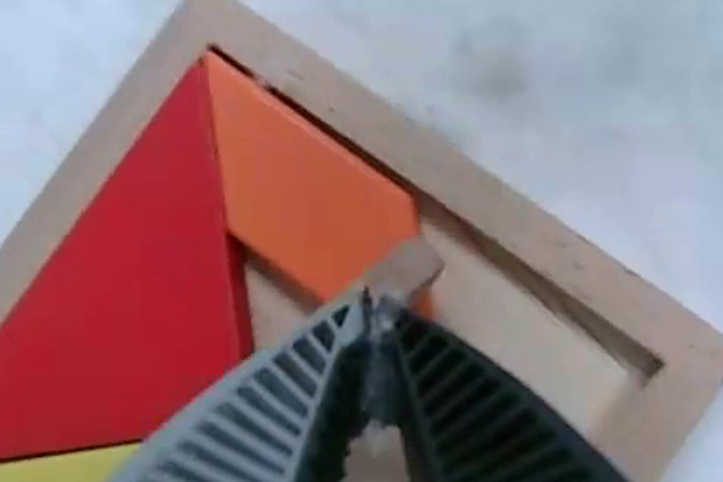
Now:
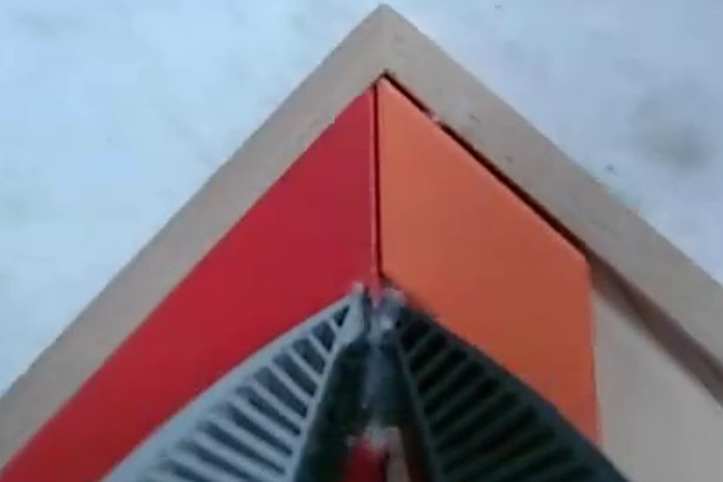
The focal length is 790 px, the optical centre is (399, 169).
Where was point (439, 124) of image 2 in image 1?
[265, 87]
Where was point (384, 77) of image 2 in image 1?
[209, 49]
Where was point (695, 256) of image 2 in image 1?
[516, 180]
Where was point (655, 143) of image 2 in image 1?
[471, 79]
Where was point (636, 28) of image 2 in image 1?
out of view
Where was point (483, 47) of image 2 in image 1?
[306, 8]
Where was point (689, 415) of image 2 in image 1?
[518, 323]
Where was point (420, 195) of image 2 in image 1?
[253, 155]
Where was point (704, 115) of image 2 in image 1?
[513, 48]
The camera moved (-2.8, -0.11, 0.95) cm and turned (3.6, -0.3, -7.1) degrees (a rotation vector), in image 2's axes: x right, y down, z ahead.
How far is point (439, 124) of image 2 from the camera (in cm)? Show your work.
In image 1: (265, 87)
Lens distortion: small
Corrected for the turn = (265, 87) rotated by (-3.6, 0.3, 7.1) degrees = (278, 121)
Disparity in x = 278 - 439 = -161 px
Pixels from centre = 278 - 399 = -121 px
Depth = (focal length · move right - pixels from centre · move ahead) / disparity = (790 · (-2.8) - (-121) · 0.95) / (-161) = (-2212 - (-114.95)) / (-161) = -2097.05 / (-161) = 13.0 cm
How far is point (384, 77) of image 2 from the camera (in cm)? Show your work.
In image 1: (209, 49)
Lens distortion: small
Corrected for the turn = (209, 49) rotated by (-3.6, 0.3, 7.1) degrees = (228, 77)
Disparity in x = 228 - 384 = -156 px
Pixels from centre = 228 - 399 = -171 px
Depth = (focal length · move right - pixels from centre · move ahead) / disparity = (790 · (-2.8) - (-171) · 0.95) / (-156) = (-2212 - (-162.45)) / (-156) = -2049.55 / (-156) = 13.1 cm
